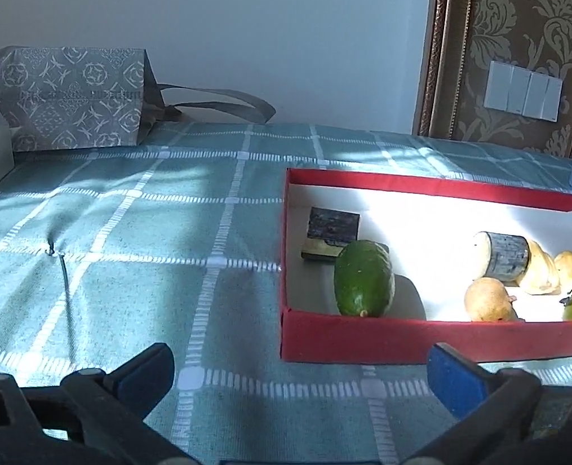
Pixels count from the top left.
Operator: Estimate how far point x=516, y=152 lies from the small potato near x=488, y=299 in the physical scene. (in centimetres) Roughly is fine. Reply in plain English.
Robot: The distance of the small potato near x=488, y=299 from point x=516, y=152 is about 49 centimetres.
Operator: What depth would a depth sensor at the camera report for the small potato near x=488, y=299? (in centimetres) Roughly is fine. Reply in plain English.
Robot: In this image, the depth of the small potato near x=488, y=299 is roughly 22 centimetres.
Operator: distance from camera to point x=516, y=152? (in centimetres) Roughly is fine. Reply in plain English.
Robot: The distance from the camera to point x=516, y=152 is 60 centimetres.
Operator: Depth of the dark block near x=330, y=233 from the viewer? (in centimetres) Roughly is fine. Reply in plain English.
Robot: The dark block near x=330, y=233 sits 26 centimetres from the camera.
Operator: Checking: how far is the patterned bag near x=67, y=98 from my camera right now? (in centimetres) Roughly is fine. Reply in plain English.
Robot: The distance between the lens and the patterned bag near x=67, y=98 is 44 centimetres.
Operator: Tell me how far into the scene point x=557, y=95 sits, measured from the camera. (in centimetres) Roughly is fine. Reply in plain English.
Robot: Point x=557, y=95 lies at roughly 66 centimetres from the camera.
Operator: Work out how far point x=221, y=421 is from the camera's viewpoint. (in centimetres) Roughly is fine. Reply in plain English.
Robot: The depth of point x=221, y=421 is 17 centimetres.
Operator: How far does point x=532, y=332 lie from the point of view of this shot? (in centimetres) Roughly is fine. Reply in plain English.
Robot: Point x=532, y=332 sits 19 centimetres from the camera.
